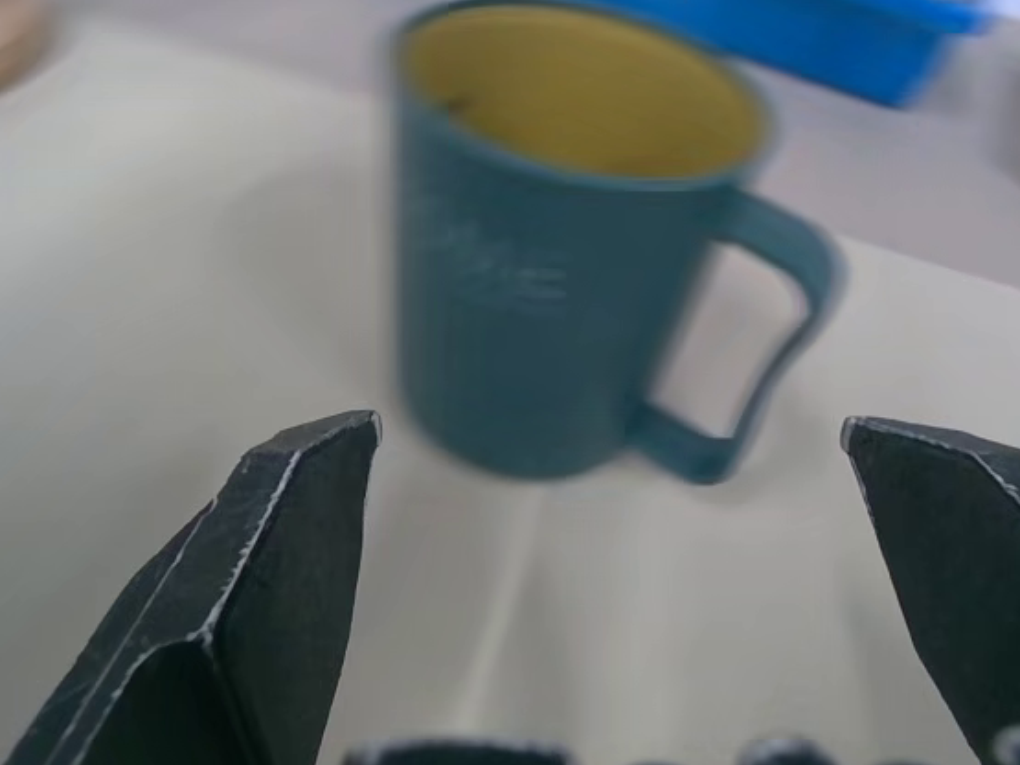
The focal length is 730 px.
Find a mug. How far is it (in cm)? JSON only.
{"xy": [546, 228], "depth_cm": 12.4}
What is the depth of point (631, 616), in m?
0.164
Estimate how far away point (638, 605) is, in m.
0.166
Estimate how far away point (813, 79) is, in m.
0.383
